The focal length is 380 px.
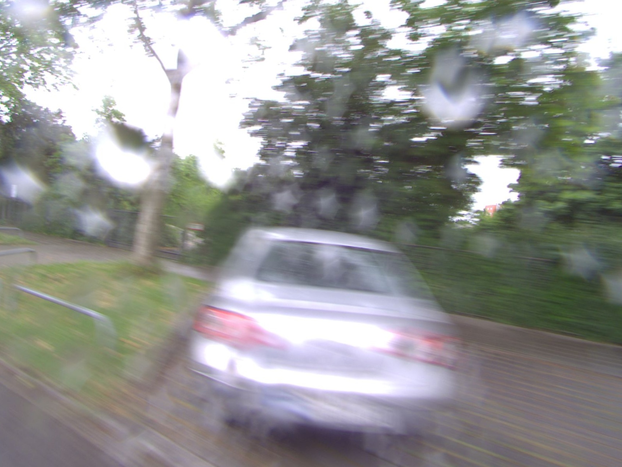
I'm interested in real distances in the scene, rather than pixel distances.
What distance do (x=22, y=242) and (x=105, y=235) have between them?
8.87 feet

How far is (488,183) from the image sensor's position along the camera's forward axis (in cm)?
1004

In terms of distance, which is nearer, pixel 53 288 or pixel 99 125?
pixel 53 288

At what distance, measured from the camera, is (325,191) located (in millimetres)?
9244

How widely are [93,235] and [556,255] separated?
14611 mm

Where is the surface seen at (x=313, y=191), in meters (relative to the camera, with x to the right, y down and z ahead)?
(0.06, -1.00, 9.55)

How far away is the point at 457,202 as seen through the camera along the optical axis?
9.23 metres

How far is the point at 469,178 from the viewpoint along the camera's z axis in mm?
8935

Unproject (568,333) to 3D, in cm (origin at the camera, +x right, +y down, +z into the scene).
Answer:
(462, 174, 697)

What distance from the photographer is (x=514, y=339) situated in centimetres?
627

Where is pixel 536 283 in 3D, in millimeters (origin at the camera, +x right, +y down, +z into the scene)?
(4314, 920, 7437)

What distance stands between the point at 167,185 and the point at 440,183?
219 inches

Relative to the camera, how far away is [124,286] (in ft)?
21.2

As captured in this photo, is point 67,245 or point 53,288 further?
point 67,245

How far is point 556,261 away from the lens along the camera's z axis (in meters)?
7.10

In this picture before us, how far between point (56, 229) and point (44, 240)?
271cm

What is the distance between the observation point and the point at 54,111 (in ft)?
64.4

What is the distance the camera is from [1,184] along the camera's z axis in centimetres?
1942

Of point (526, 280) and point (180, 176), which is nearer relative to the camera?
point (526, 280)

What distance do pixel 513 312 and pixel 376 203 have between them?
3.51m

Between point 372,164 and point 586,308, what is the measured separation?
17.3 ft

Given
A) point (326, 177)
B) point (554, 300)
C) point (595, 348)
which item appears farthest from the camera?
point (326, 177)

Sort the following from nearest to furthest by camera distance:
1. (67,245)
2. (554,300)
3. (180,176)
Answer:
(554,300) → (67,245) → (180,176)
